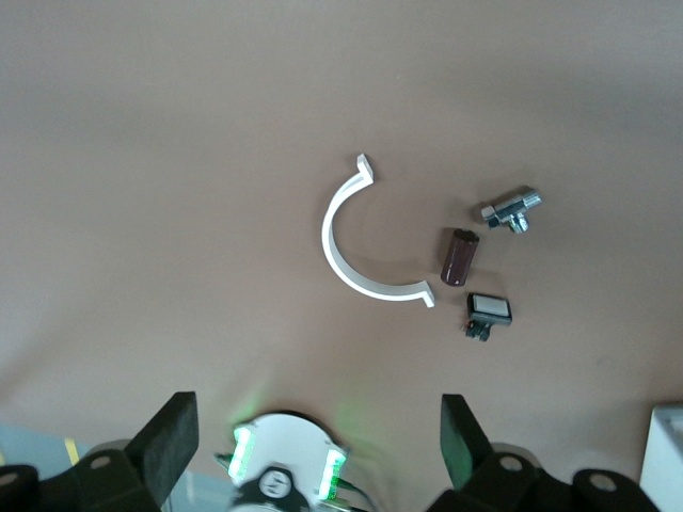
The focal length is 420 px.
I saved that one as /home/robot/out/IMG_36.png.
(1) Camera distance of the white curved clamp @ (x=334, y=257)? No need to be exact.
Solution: approximately 49 centimetres
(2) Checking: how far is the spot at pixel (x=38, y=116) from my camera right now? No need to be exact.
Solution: approximately 46 centimetres
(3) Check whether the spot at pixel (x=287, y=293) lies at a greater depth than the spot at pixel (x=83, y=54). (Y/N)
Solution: Y
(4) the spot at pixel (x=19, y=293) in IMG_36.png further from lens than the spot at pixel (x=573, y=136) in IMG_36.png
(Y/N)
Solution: Y
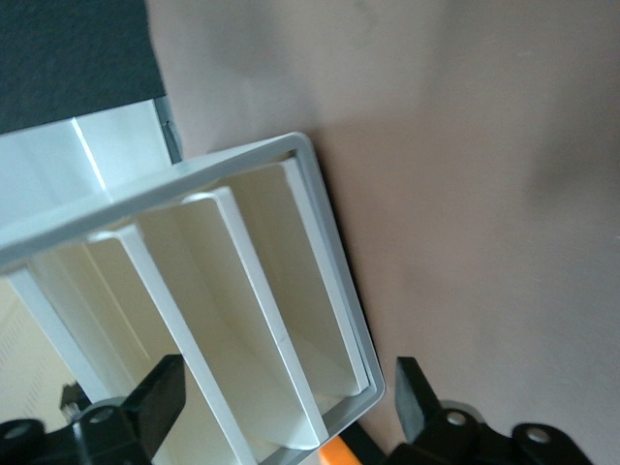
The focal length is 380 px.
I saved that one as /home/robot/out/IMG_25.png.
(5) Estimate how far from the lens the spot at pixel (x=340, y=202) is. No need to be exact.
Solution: approximately 32 centimetres
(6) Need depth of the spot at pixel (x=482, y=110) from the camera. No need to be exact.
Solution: approximately 18 centimetres
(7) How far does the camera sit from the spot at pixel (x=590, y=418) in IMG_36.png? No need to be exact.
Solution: approximately 59 centimetres
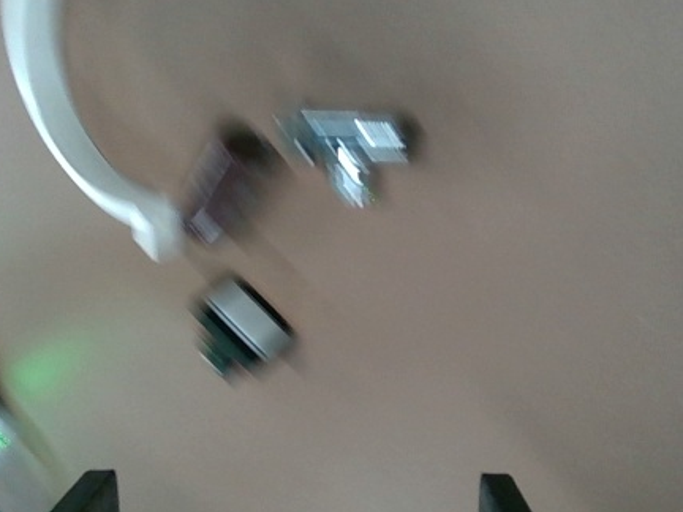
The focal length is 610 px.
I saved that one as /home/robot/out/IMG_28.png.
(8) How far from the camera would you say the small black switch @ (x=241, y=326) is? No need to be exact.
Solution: approximately 34 centimetres
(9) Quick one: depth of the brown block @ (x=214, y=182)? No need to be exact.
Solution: approximately 31 centimetres
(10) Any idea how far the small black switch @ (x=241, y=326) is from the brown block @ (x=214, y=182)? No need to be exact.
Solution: approximately 8 centimetres
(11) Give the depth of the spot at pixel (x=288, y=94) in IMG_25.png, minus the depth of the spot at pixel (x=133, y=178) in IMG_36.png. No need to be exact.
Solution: -17 centimetres
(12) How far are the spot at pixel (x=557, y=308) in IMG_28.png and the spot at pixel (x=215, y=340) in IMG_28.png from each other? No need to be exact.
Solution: approximately 18 centimetres
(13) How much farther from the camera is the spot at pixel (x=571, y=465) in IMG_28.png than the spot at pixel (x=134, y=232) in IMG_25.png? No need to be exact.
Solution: 5 centimetres
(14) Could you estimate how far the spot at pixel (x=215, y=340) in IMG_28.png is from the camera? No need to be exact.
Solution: approximately 35 centimetres
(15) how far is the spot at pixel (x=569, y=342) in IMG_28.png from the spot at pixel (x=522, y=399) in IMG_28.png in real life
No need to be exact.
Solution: approximately 4 centimetres
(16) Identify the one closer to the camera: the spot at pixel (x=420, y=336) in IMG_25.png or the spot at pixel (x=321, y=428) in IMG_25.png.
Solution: the spot at pixel (x=420, y=336) in IMG_25.png
